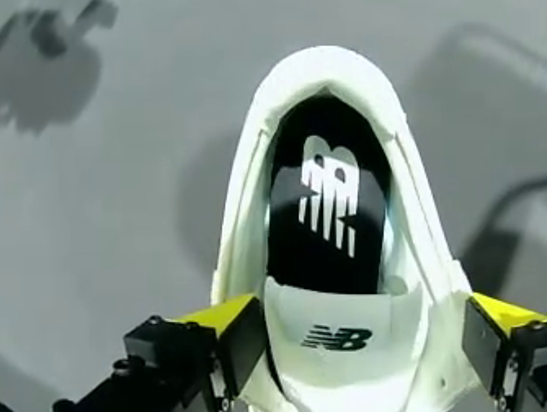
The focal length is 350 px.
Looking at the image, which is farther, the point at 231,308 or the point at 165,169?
the point at 165,169

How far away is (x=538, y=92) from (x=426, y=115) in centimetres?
10.0

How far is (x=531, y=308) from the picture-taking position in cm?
19.1

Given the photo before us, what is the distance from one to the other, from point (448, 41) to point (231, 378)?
24.9 centimetres

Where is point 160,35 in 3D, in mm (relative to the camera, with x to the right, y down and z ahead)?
(-97, -130, 244)

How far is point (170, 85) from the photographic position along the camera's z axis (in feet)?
0.785

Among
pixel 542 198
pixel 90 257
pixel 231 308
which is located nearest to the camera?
pixel 231 308

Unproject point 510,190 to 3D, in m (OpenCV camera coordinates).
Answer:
(0.161, -0.008, 0.198)

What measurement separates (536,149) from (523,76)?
0.197 feet

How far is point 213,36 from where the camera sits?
0.775 ft

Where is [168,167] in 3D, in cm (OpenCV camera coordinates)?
(-7.4, -2.5, 23.5)

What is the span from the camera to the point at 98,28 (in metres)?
0.256

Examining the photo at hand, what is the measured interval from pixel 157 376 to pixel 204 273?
0.159m

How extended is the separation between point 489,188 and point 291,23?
18.4cm

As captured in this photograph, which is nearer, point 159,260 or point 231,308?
point 231,308

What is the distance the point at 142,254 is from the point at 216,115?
0.361 feet

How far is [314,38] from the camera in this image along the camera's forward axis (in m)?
0.224

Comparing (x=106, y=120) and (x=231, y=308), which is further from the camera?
(x=106, y=120)

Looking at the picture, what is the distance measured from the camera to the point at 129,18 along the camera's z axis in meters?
0.250

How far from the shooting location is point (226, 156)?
0.229 meters

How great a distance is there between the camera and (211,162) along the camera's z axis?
0.231m

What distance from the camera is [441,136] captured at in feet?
0.681

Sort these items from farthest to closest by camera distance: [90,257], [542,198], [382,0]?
[90,257] > [382,0] > [542,198]
